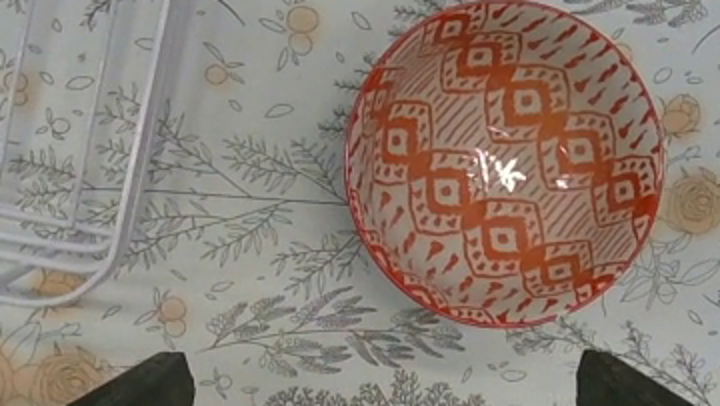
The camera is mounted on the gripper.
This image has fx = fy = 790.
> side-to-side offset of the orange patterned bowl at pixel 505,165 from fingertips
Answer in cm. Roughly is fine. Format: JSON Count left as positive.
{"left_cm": -5}
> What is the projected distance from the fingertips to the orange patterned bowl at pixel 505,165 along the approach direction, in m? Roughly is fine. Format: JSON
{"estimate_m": 0.16}
